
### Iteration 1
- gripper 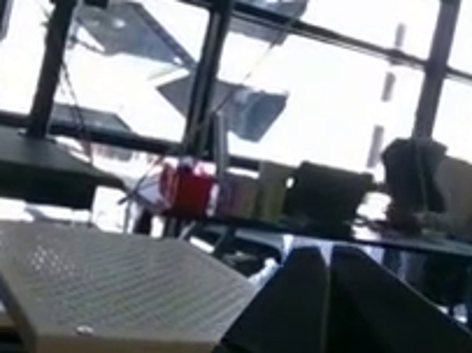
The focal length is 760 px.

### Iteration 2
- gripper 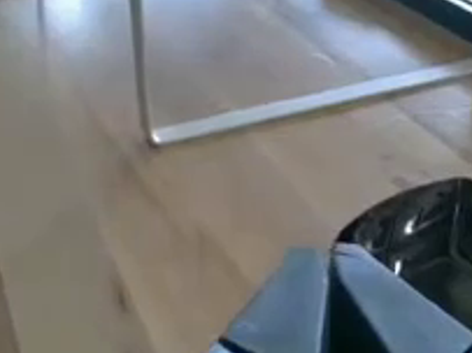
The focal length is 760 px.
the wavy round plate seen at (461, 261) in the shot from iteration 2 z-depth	0.3 m
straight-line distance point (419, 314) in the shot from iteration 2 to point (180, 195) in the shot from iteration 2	0.3 m
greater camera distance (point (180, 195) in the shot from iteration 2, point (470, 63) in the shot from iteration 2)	point (470, 63) in the shot from iteration 2
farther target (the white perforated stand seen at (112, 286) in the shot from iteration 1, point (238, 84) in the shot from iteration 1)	point (238, 84) in the shot from iteration 1
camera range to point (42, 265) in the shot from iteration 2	0.3 m
